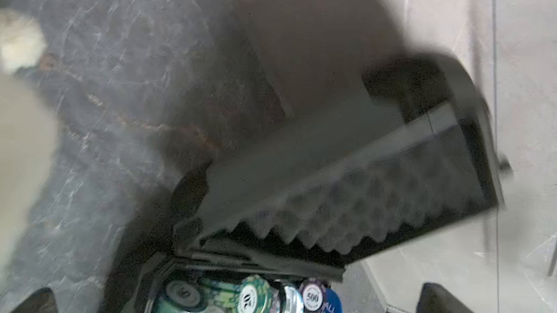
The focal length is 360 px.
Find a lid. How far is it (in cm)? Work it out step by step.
Pixel: (343, 152)
Edge pixels: (181, 255), (488, 113)
Apparent size = sqrt((488 - 181)^2 + (255 - 113)^2) = 338 px
Actual size ≈ 21.9 cm
Distance from the camera = focal length * actual size / apparent size = 360 * 21.9 / 338 = 23.3 cm
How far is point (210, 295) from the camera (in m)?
0.29
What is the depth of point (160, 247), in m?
0.28
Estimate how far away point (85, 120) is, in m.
0.26
